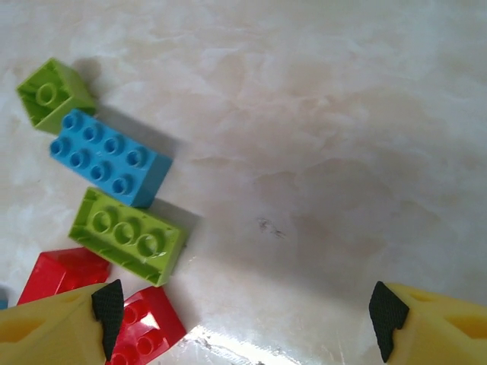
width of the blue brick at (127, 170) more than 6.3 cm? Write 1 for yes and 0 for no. 0
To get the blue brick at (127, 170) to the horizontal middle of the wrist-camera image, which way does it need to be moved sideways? Right.
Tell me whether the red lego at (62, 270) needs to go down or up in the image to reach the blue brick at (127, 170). Up.
